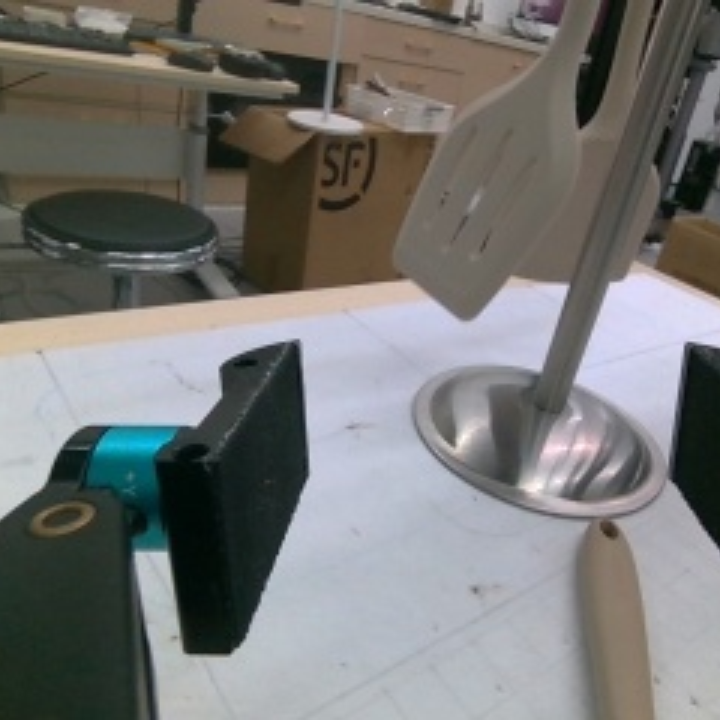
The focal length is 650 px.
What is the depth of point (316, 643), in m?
0.231
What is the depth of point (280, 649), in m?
0.226
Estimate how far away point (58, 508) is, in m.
0.065
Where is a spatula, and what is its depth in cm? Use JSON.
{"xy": [496, 181], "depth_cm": 29.2}
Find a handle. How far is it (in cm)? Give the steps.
Location: (607, 568)
Endpoints: (587, 624), (643, 617)
Span in the image = √((643 − 587)² + (624 − 617)²) = 56 px
Real span ≈ 2.2 cm
Distance from the camera = focal length × real span / span in the image = 650 × 2.2 / 56 = 25.5 cm
